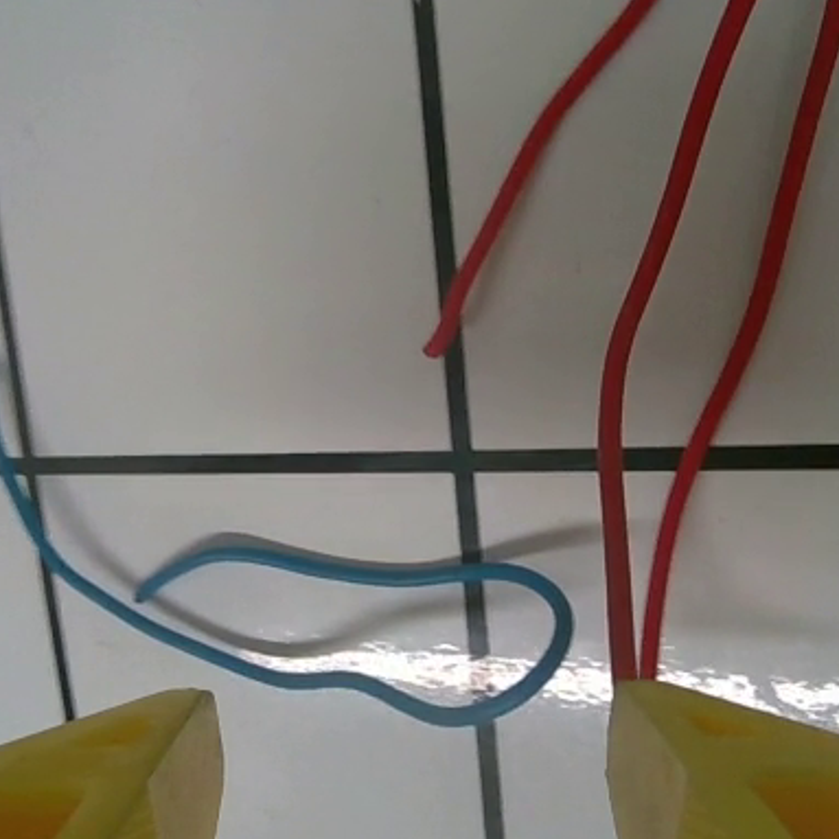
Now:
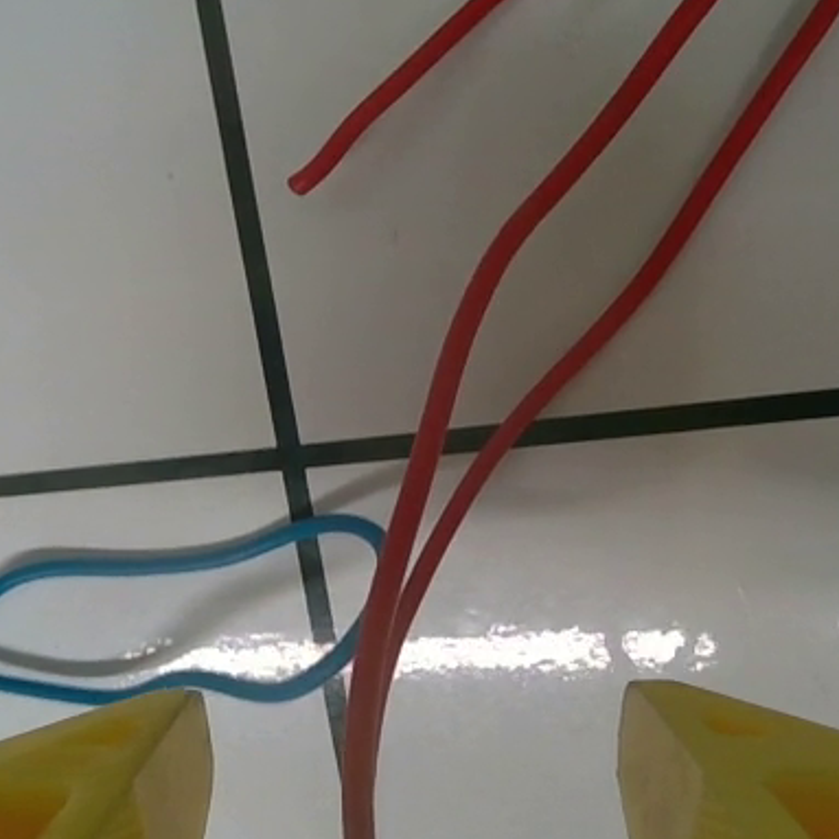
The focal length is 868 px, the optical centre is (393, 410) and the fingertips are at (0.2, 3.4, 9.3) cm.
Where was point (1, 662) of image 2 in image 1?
[185, 624]
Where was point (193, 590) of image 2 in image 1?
[366, 599]
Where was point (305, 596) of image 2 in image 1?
[466, 619]
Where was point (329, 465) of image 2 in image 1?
[495, 472]
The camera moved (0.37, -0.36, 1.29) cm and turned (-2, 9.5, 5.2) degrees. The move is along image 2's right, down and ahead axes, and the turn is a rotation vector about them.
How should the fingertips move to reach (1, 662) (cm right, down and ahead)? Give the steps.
Same point in image 1: (185, 624)
Lens distortion: small
With the camera's turn undone = (185, 624) rotated by (2, -9.5, -5.2) degrees = (48, 628)
Parallax in x = 48 − 1 = 47 px
Pixels from centre = 48 − 393 = -345 px
Depth = (focal length × move right − pixels from centre × move ahead) ÷ parallax = (868 × 0.37 − (-345) × 1.29) ÷ 47 = (321.16 − (-445.05)) ÷ 47 = 766.21 ÷ 47 = 16.3 cm
Right of the camera = (x − centre x) × depth ÷ focal length = (1 − 393) × 16.3 ÷ 868 = -7.4 cm
Down from the camera = (y − centre y) × depth ÷ focal length = (662 − 410) × 16.3 ÷ 868 = 4.7 cm
Offset = (right, down, depth) − fingertips = (-7.4, 4.7, 16.3) − (0.2, 3.4, 9.3) = (-7.6, 1.3, 7.0) cm
Would the fingertips close on that exact spot? no
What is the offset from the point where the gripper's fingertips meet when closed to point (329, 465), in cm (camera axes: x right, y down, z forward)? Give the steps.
Same point in image 1: (495, 472)
Lens distortion: small
With the camera's turn undone = (495, 472) rotated by (2, -9.5, -5.2) degrees = (354, 438)
Parallax in y = 438 − 465 = -27 px
Pixels from centre = 438 − 410 = 28 px
Depth = (focal length × move down − pixels from centre × move ahead) ÷ parallax = (868 × (-0.36) − 28 × 1.29) ÷ (-27) = (-312.48 − 36.12) ÷ (-27) = -348.6 ÷ (-27) = 12.9 cm
Right of the camera = (x − centre x) × depth ÷ focal length = (329 − 393) × 12.9 ÷ 868 = -1.0 cm
Down from the camera = (y − centre y) × depth ÷ focal length = (465 − 410) × 12.9 ÷ 868 = 0.8 cm
Offset = (right, down, depth) − fingertips = (-1.0, 0.8, 12.9) − (0.2, 3.4, 9.3) = (-1.2, -2.6, 3.6) cm
Would the fingertips close on that exact spot? no
